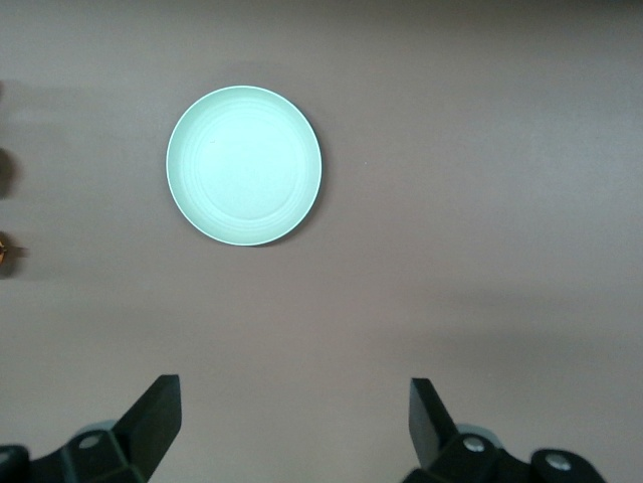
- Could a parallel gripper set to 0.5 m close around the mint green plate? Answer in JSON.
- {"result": true}
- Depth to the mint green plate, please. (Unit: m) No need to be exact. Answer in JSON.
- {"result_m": 0.58}
